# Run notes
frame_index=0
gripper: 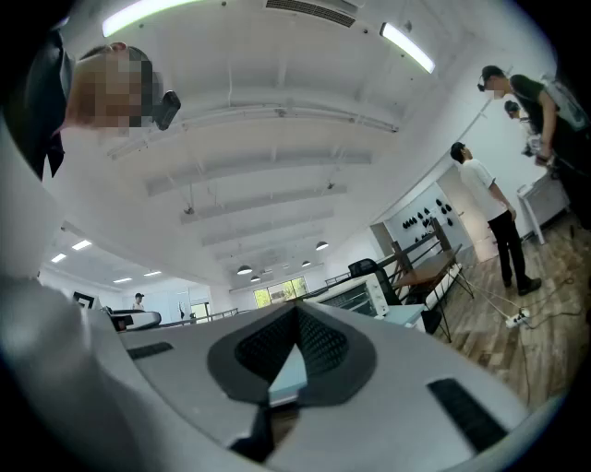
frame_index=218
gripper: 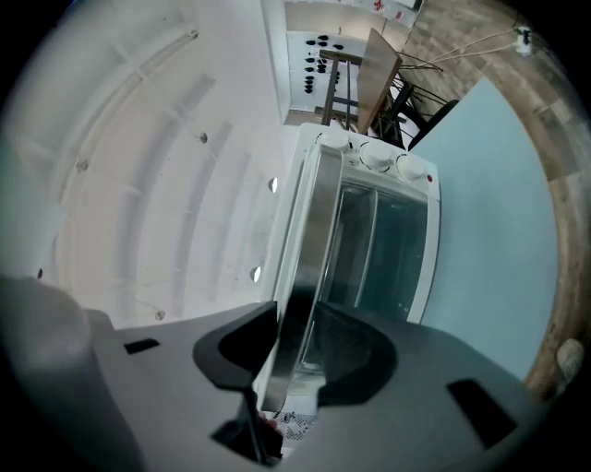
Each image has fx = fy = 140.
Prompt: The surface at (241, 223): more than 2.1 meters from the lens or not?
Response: Yes.

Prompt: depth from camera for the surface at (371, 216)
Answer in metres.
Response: 0.18

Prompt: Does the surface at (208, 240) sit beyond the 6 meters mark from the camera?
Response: No.

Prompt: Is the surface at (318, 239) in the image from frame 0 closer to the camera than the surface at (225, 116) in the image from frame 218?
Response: No.

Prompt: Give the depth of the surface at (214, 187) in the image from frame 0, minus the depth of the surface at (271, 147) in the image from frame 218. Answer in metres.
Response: -1.42

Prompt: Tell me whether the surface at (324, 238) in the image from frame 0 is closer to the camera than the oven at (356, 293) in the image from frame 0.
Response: No.

